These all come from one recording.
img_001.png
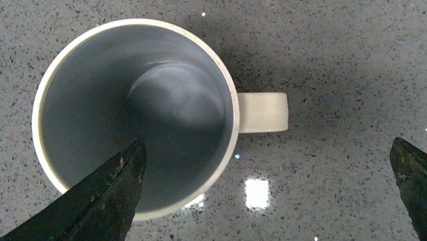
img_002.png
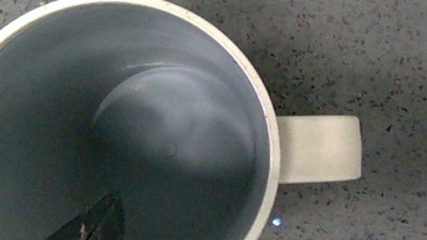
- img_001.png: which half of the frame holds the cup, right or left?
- left
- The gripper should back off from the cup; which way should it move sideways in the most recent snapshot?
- right
